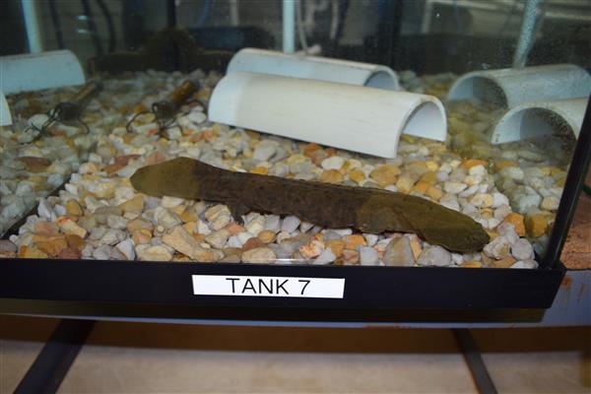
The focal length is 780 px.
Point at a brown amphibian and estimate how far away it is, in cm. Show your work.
Position in the image: (314, 202)
Endpoints: (137, 172), (486, 234)
Size in the image = sqrt((486 - 137)^2 + (234 - 172)^2) = 354 px
Actual size: about 33.9 cm
Distance from the camera = focal length * actual size / size in the image = 780 * 33.9 / 354 = 74.7 cm
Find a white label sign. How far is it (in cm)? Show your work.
Position in the image: (267, 287)
Endpoints: (194, 285), (344, 289)
Size in the image = sqrt((344 - 194)^2 + (289 - 285)^2) = 150 px
Actual size: about 13.2 cm
Distance from the camera = focal length * actual size / size in the image = 780 * 13.2 / 150 = 68.6 cm
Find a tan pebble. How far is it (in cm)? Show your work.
Position in the image: (180, 241)
Endpoints: (167, 233), (194, 249)
Size in the image = sqrt((194 - 167)^2 + (249 - 233)^2) = 31 px
Actual size: about 2.8 cm
Distance from the camera = focal length * actual size / size in the image = 780 * 2.8 / 31 = 70.5 cm
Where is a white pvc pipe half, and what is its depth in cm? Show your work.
Position in the image: (327, 111)
Endpoints: (211, 99), (445, 125)
Size in the image = sqrt((445 - 211)^2 + (125 - 99)^2) = 235 px
Actual size: about 28.3 cm
Distance from the camera = focal length * actual size / size in the image = 780 * 28.3 / 235 = 93.9 cm
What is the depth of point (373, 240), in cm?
72.5
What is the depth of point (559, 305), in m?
0.730
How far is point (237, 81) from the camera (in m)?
1.001
